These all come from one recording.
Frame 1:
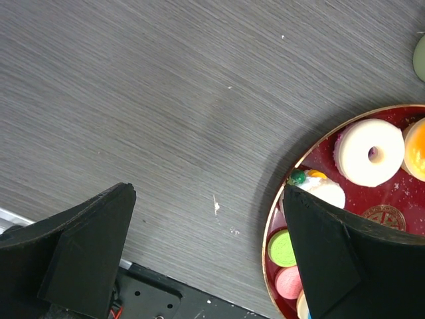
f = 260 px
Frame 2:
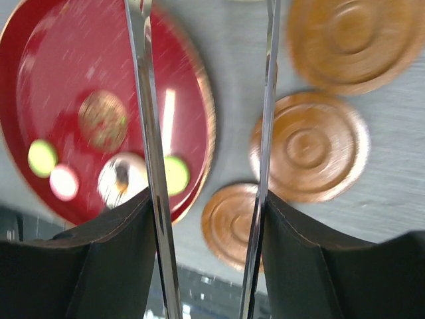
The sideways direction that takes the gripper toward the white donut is left.
